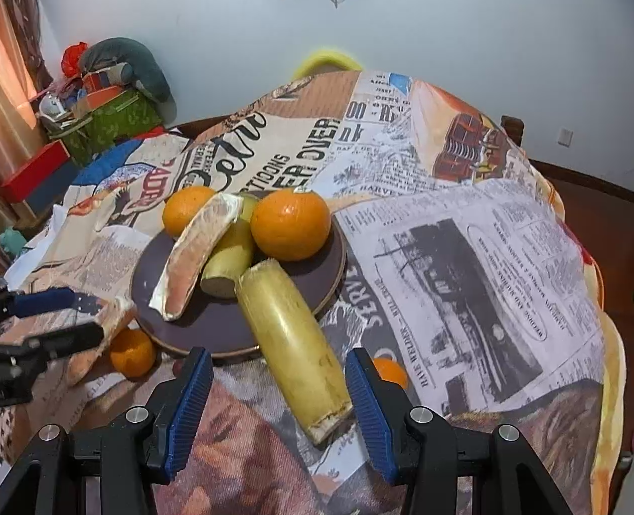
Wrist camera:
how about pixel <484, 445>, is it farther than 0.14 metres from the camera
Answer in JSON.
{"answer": false}
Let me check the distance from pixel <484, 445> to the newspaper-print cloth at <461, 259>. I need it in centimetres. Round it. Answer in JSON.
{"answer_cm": 21}
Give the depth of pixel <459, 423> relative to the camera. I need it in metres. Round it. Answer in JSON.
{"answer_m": 0.16}
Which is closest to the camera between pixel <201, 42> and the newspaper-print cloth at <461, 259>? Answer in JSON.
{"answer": "newspaper-print cloth at <461, 259>"}
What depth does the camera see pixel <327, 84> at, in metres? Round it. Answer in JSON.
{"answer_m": 0.55}
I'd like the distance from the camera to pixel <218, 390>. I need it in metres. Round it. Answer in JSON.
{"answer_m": 0.19}
